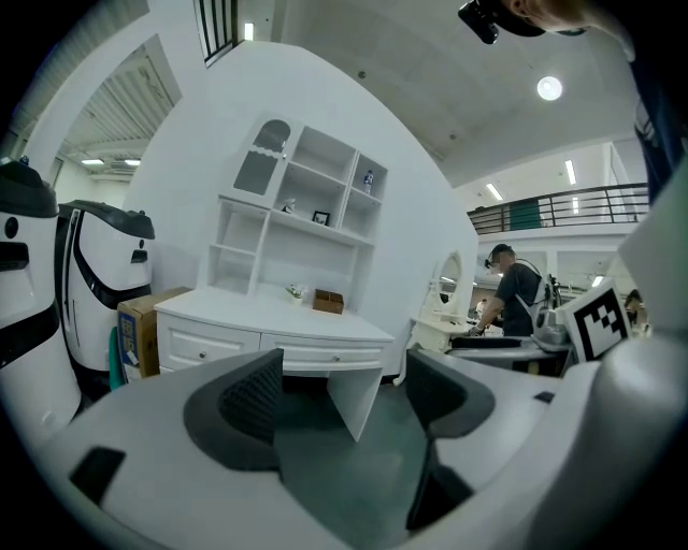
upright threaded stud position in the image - Upright threaded stud not visible
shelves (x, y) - <314, 174>
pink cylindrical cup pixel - No pink cylindrical cup in view
